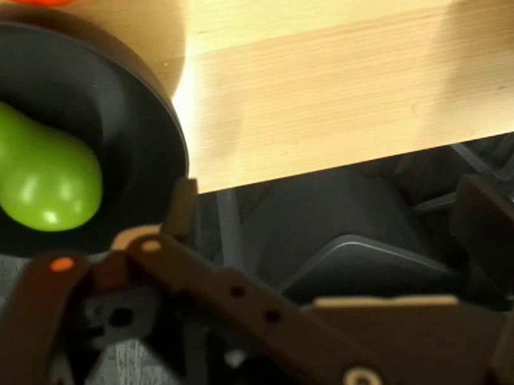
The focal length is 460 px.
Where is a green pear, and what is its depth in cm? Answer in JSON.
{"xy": [40, 171], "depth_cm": 24.9}
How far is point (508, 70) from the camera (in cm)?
31.8
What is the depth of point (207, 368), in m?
0.100
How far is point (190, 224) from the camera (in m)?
0.131
